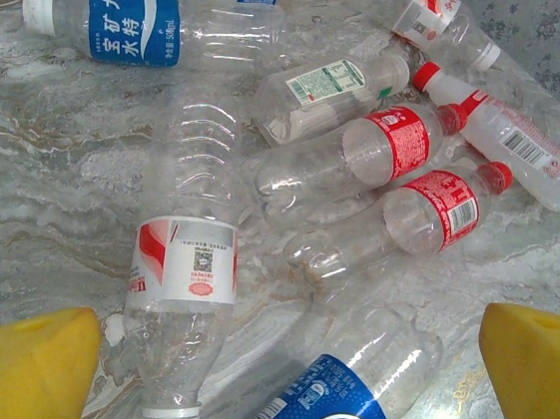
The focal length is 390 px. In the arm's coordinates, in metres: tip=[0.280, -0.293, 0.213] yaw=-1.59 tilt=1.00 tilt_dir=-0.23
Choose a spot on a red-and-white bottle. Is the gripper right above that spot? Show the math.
Red-and-white bottle: pixel (558, 180)
Where the gripper would land: (205, 373)
Error right in the picture ≈ 0.318 m
Error up in the picture ≈ 0.171 m
Picture right, in the arm's axes = (cos(yaw), sin(yaw)) = (cos(-1.59), sin(-1.59)) = (-0.019, -1.000)
Picture up, in the arm's axes = (-sin(yaw), cos(yaw)) = (1.000, -0.019)
Move = error right · picture right + error up · picture up = 0.318 · (-0.019, -1.000) + 0.171 · (1.000, -0.019) = (0.165, -0.321) m
Goal = tip + move = (0.280, -0.293) + (0.165, -0.321) = (0.445, -0.614) m
Distance to move = √(0.165² + (-0.321)²) = 0.361 m
Lined up (within 0.02 m)? 0.361 ≥ 0.02, so no
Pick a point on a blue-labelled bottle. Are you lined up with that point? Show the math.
Blue-labelled bottle: pixel (119, 23)
Where the gripper would land: (205, 373)
Error right in the picture ≈ -0.092 m
Error up in the picture ≈ 0.237 m
Picture right, in the arm's axes = (cos(yaw), sin(yaw)) = (cos(-1.59), sin(-1.59)) = (-0.019, -1.000)
Picture up, in the arm's axes = (-sin(yaw), cos(yaw)) = (1.000, -0.019)
Move = error right · picture right + error up · picture up = -0.092 · (-0.019, -1.000) + 0.237 · (1.000, -0.019) = (0.239, 0.087) m
Goal = tip + move = (0.280, -0.293) + (0.239, 0.087) = (0.519, -0.206) m
Distance to move = √(0.239² + 0.087²) = 0.254 m
Lined up (within 0.02 m)? 0.254 ≥ 0.02, so no
